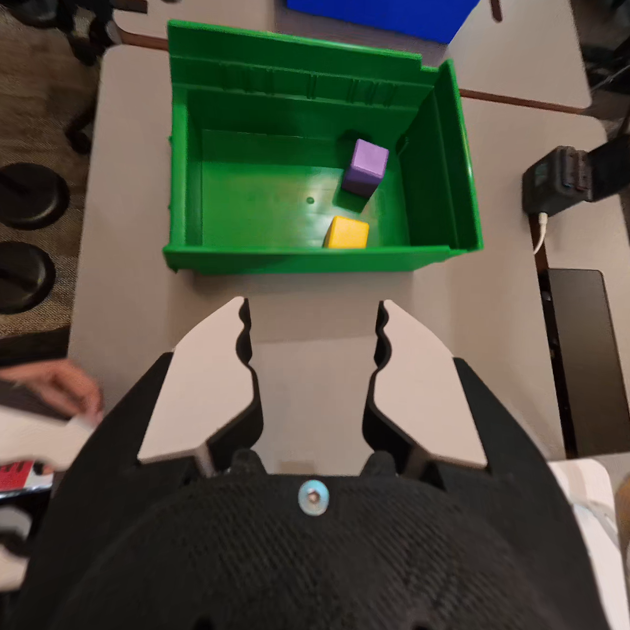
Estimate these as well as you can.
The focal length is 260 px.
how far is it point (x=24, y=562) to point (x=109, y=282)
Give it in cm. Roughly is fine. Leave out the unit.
23

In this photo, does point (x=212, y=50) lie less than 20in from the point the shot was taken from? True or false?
true

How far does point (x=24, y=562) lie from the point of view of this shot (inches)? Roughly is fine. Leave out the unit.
6

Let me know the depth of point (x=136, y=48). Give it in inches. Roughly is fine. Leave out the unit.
13

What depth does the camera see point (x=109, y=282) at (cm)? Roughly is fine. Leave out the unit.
28

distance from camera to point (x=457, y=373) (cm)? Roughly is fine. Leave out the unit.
8

